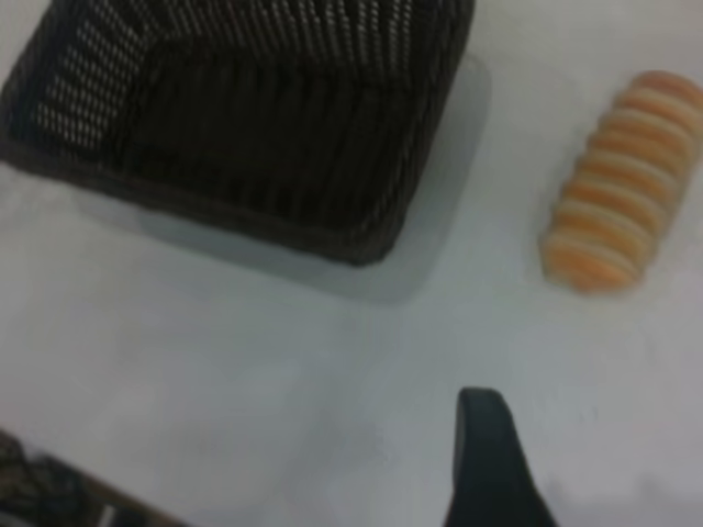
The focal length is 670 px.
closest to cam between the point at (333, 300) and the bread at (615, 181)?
bread at (615, 181)
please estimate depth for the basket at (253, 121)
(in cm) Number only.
50.4
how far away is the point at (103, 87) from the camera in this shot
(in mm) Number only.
495
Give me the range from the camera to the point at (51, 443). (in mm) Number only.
481
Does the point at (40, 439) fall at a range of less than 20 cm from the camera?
No
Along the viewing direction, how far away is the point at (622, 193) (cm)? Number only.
38.3
